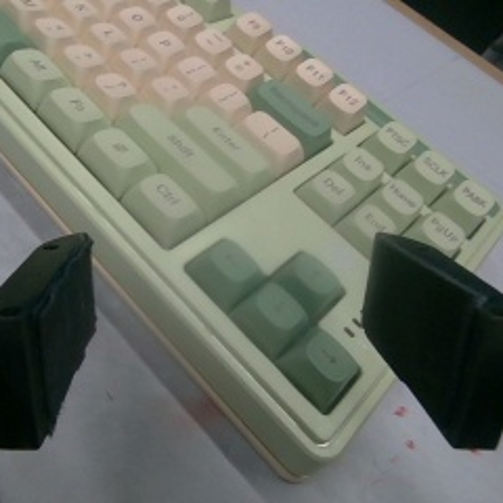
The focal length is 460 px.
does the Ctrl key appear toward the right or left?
Left.
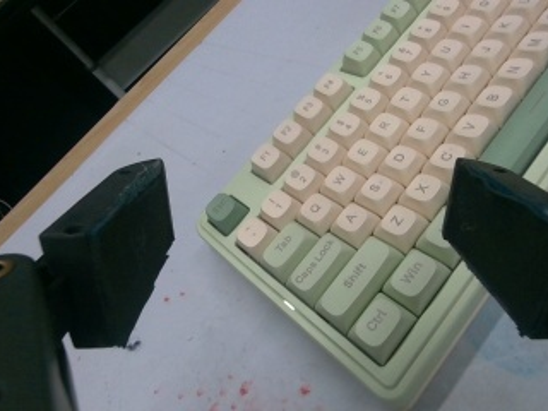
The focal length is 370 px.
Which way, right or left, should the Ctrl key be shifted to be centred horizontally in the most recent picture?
Left.
